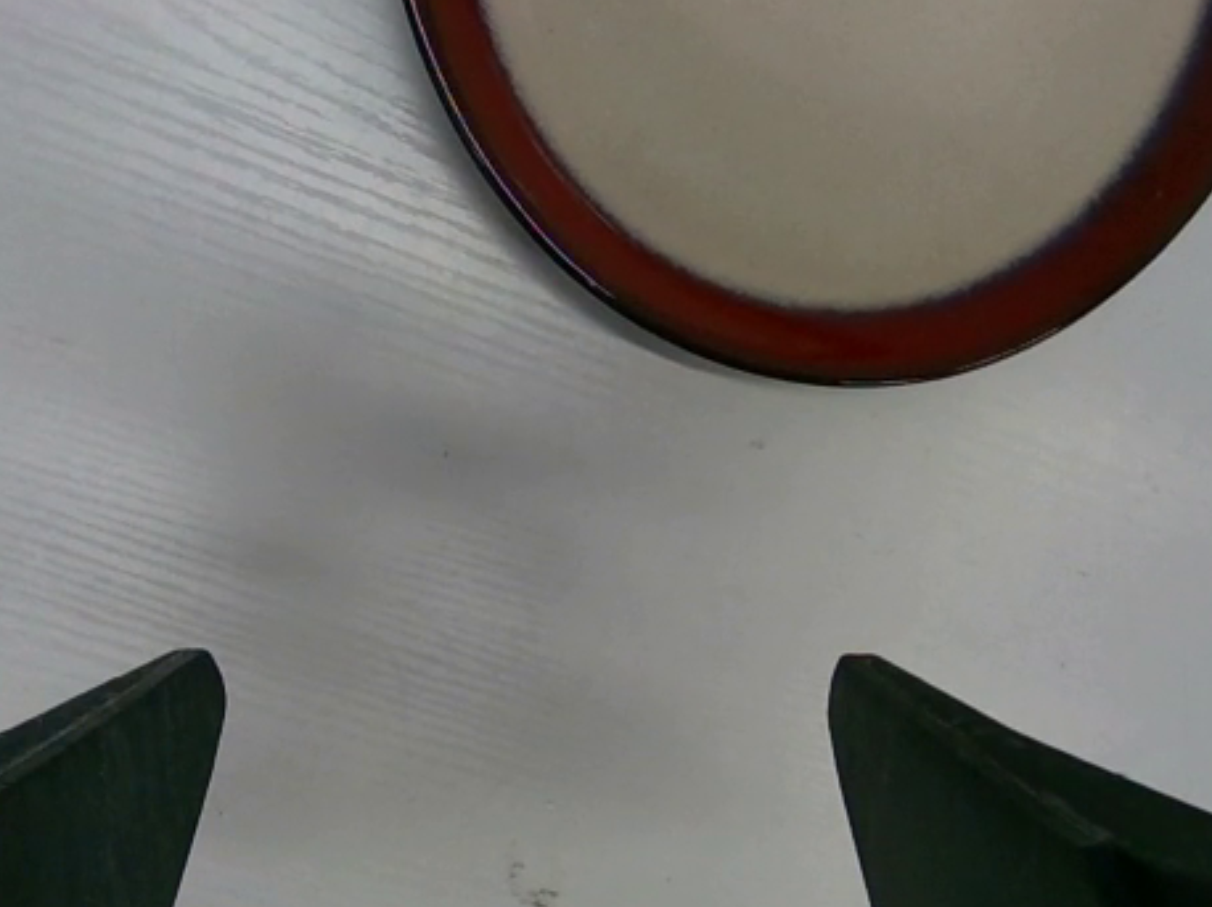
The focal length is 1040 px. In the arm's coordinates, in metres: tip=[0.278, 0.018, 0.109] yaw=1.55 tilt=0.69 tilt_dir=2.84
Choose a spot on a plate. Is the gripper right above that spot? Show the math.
Plate: at (848, 144)
Where the gripper would land: (447, 538)
Error right in the picture ≈ 0.093 m
Error up in the picture ≈ 0.090 m
Picture right, in the arm's axes = (cos(yaw), sin(yaw)) = (cos(1.55), sin(1.55)) = (0.021, 1.000)
Picture up, in the arm's axes = (-sin(yaw), cos(yaw)) = (-1.000, 0.021)
Move = error right × picture right + error up × picture up = 0.093 × (0.021, 1.000) + 0.090 × (-1.000, 0.021) = (-0.088, 0.095) m
New position = tip + move = (0.278, 0.018) + (-0.088, 0.095) = (0.190, 0.113) m
Distance to move = √((-0.088)² + 0.095²) = 0.129 m
Lined up (within 0.02 m)? 0.129 ≥ 0.02, so no
